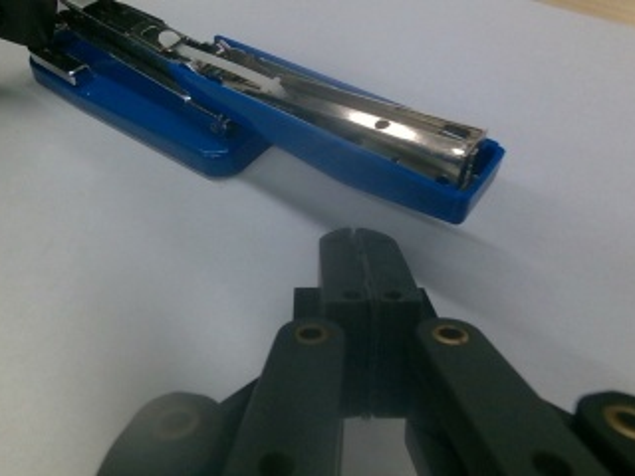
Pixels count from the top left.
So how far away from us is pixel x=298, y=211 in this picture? Roughly 15.1 centimetres from the viewpoint.
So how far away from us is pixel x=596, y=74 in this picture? Roughly 19.0 centimetres from the viewpoint.
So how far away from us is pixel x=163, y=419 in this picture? Roughly 5.4 centimetres from the viewpoint.
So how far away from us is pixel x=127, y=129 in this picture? Roughly 17.6 centimetres from the viewpoint.
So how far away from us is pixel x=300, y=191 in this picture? Roughly 15.7 centimetres from the viewpoint.
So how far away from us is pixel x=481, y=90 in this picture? Roughly 18.7 centimetres from the viewpoint.
